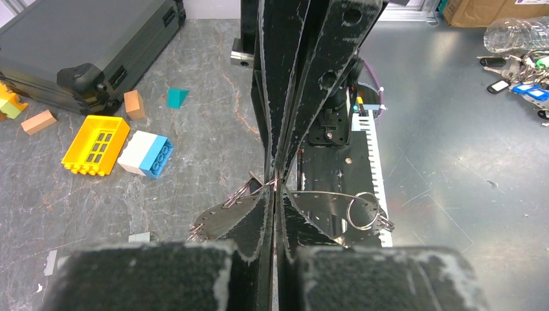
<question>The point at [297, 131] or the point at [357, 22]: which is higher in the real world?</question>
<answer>The point at [357, 22].</answer>
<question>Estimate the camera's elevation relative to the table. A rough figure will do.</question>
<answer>About 406 mm.</answer>
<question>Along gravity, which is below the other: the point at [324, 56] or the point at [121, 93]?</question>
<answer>The point at [121, 93].</answer>
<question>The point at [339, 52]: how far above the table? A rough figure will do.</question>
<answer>About 317 mm.</answer>
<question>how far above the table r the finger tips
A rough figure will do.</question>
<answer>About 268 mm.</answer>
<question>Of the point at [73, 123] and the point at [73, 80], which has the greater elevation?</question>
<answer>The point at [73, 80].</answer>
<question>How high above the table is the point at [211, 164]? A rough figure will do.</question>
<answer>About 0 mm.</answer>
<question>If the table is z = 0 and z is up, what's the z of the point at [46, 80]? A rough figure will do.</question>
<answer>About 95 mm.</answer>
